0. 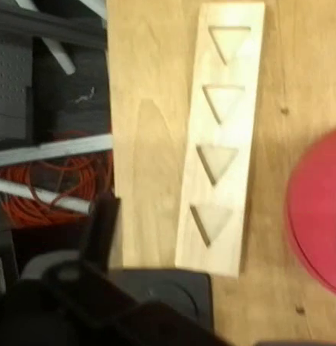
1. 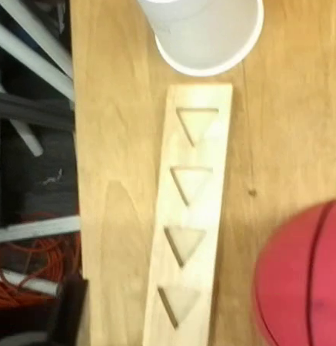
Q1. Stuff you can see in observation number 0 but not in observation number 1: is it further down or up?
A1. down

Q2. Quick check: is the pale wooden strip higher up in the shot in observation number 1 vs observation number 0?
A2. no

